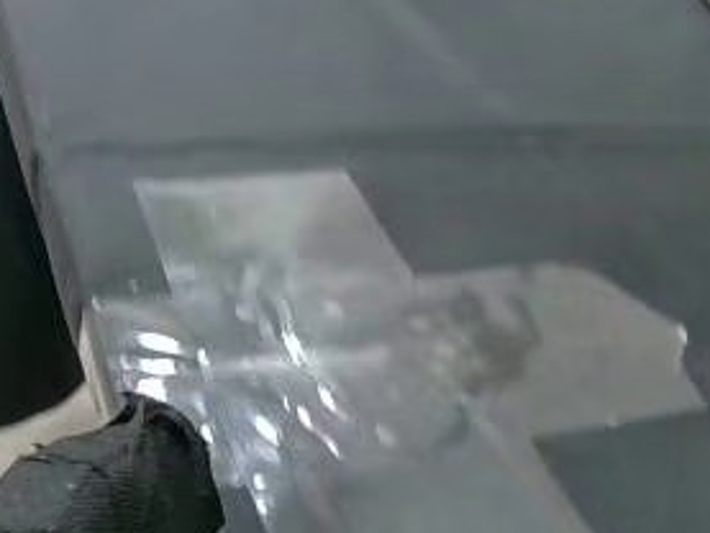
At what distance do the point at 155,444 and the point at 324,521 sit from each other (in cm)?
9.4

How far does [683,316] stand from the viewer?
0.25 meters

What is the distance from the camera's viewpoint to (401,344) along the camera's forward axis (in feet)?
0.75

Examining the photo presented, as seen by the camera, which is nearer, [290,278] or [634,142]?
[290,278]

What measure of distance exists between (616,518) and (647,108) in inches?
7.94

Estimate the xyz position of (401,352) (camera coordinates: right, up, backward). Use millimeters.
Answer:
(10, -19, -225)

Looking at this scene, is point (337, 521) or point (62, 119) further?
point (62, 119)

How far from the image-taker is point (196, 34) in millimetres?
352

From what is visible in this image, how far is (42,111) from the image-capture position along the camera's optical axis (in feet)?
0.99

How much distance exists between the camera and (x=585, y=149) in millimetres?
322

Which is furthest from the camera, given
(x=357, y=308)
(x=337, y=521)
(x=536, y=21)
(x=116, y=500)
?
(x=536, y=21)

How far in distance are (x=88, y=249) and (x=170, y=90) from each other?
8.2 centimetres

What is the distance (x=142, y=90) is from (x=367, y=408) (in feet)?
0.48

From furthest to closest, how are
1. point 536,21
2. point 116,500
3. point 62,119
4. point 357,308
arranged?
point 536,21 → point 62,119 → point 357,308 → point 116,500

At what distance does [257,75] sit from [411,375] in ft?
0.48

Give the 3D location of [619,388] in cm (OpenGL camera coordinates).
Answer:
(5.8, -2.7, -22.3)

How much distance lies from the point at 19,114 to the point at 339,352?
14.2 cm

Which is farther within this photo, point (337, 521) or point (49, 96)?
point (49, 96)

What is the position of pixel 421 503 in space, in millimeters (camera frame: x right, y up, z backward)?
(12, -43, -188)

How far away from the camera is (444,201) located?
0.930 ft

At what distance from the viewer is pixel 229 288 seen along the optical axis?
238 mm

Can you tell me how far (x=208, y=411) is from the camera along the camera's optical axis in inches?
7.99

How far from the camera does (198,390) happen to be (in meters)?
0.21
